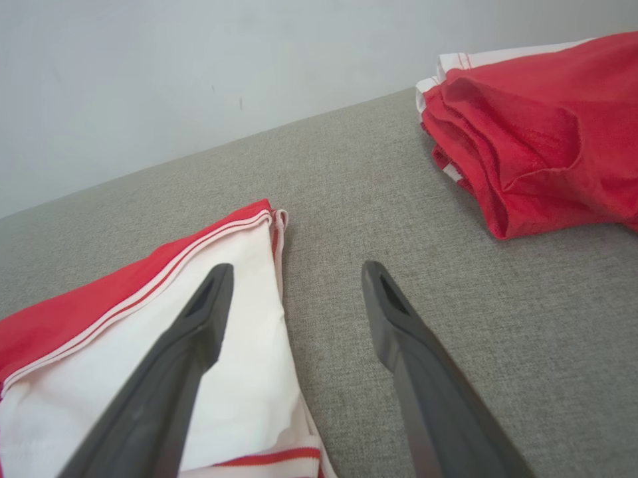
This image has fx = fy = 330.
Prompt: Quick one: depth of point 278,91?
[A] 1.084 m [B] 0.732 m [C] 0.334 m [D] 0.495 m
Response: [D]

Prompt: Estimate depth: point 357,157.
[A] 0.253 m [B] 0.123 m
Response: [A]

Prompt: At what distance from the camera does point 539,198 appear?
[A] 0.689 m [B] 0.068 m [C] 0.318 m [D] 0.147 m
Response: [D]

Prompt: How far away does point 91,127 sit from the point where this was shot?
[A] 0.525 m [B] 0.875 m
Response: [A]

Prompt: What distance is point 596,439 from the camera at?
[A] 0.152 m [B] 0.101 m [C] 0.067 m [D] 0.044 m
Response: [B]

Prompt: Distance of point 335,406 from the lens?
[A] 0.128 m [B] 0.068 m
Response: [A]

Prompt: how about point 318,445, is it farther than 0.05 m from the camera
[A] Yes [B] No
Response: [A]

